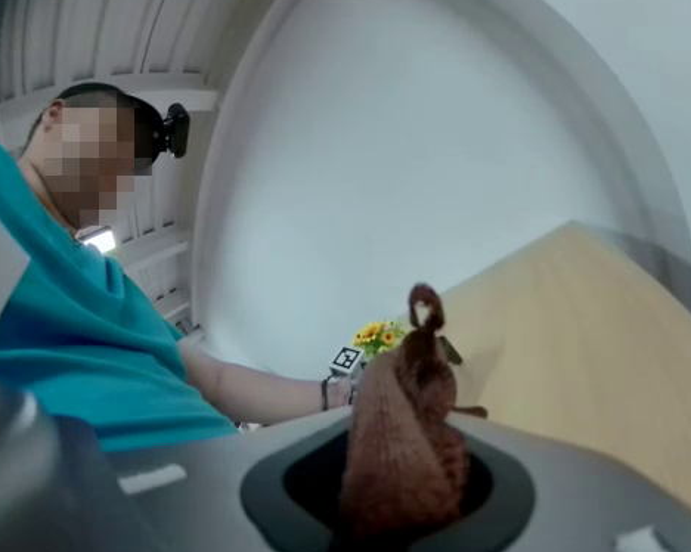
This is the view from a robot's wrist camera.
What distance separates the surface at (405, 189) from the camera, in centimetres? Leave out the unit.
94.6
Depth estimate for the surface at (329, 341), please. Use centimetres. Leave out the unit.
174.7
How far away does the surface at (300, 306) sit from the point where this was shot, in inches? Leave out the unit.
69.8
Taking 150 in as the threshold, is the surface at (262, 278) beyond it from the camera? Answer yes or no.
no
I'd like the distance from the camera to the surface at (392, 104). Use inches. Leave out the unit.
32.7
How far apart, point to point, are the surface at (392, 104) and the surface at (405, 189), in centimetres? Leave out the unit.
37.9
